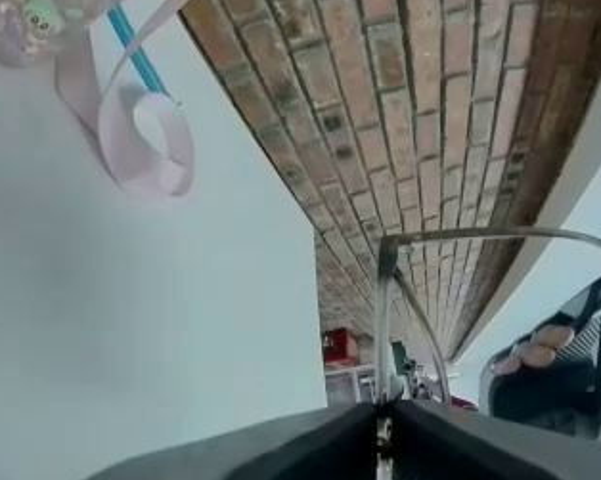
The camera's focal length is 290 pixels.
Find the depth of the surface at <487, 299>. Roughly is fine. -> Close to 152 centimetres.
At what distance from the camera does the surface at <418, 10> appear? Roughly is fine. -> Looks like 35 centimetres.
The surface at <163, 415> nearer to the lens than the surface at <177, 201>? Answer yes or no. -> yes
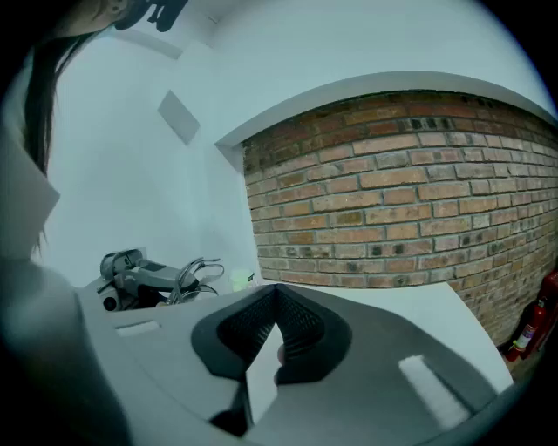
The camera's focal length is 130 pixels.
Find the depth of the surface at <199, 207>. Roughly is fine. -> Close to 49 centimetres.
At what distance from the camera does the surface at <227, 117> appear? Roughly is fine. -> Looks like 42 centimetres.
